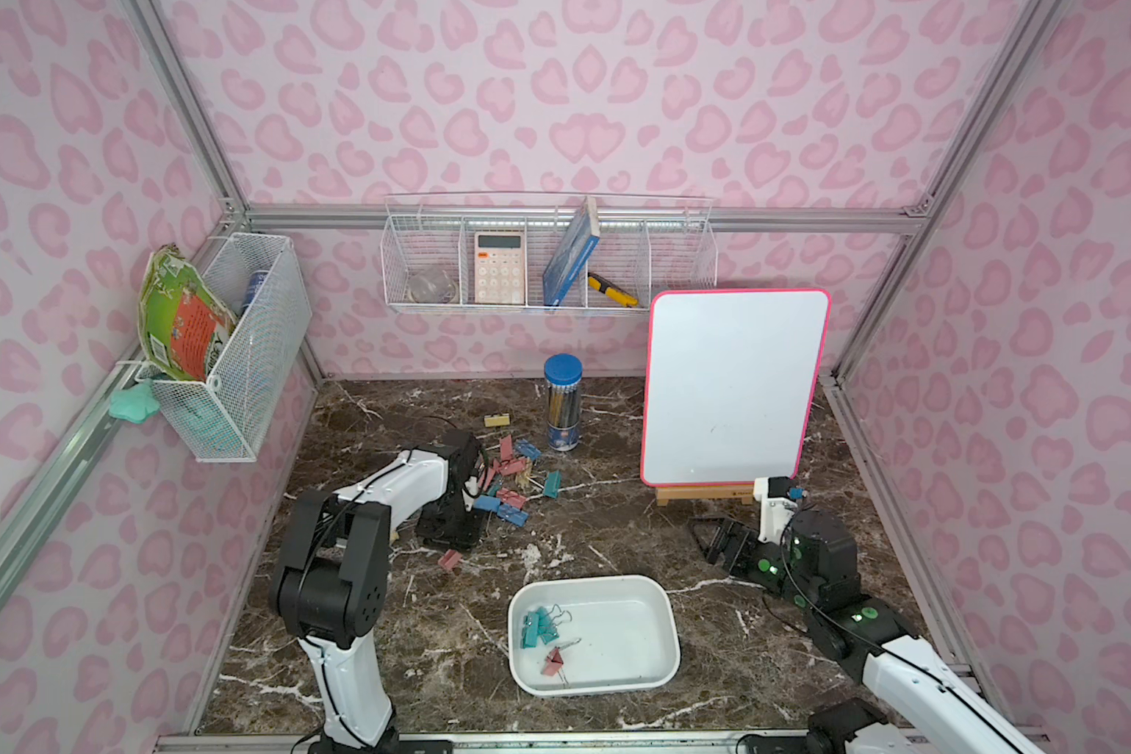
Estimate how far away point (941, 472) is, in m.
0.976
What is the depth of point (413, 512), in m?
0.650
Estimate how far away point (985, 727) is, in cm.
47.5
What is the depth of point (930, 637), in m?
0.864
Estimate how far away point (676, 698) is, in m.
0.810
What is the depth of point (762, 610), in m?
0.892
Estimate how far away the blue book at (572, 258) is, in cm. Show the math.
Edge pixels: (545, 309), (600, 206)
Real size ≈ 19.7 cm
Apparent size = sqrt((600 - 545)^2 + (309 - 206)^2) = 117 px
Focal length ≈ 550 px
Depth = focal length * real size / apparent size = 550 * 19.7 / 117 = 92.6 cm
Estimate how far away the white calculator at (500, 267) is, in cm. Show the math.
Edge pixels: (500, 231), (500, 303)
Real size ≈ 12.9 cm
Apparent size = 303 - 231 = 72 px
Depth = focal length * real size / apparent size = 550 * 12.9 / 72 = 98.5 cm
